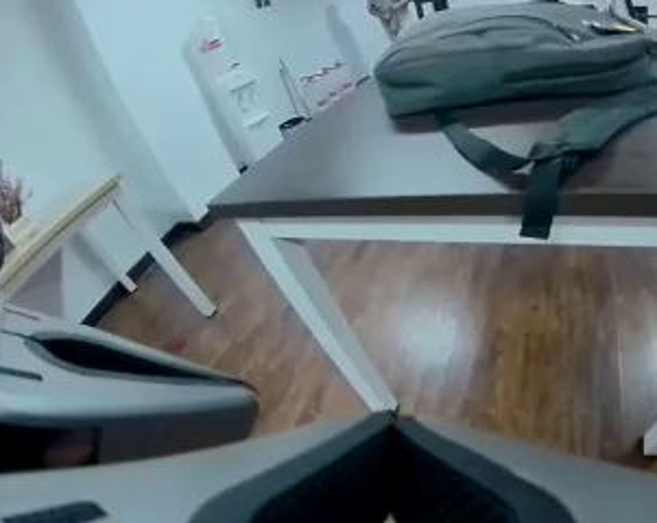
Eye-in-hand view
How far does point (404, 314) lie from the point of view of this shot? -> 1.013 m.
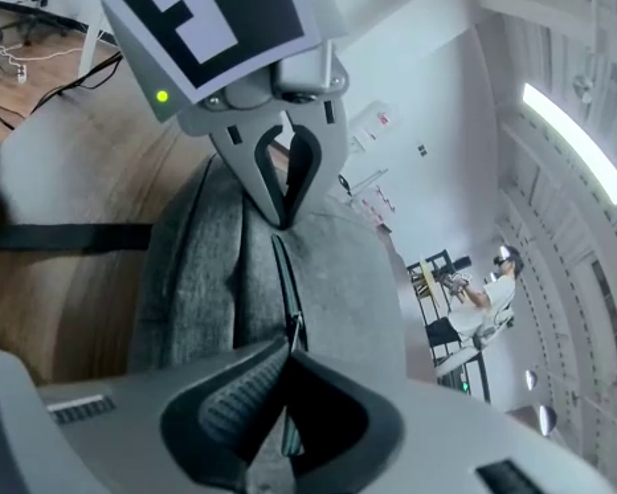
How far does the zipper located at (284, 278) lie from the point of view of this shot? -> 0.146 m.
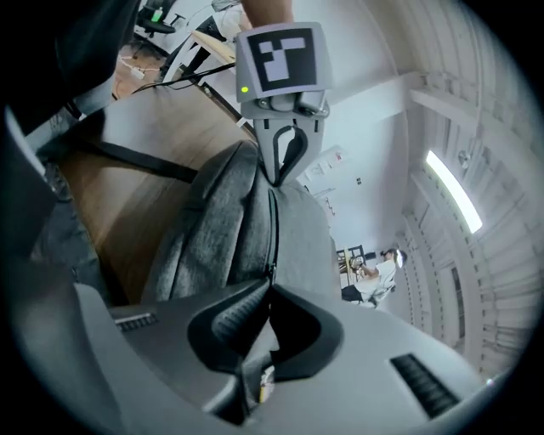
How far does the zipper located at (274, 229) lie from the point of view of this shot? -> 0.149 m.
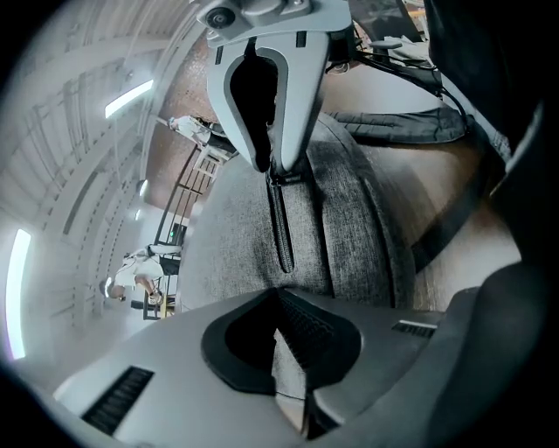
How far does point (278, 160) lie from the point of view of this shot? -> 0.089 m.
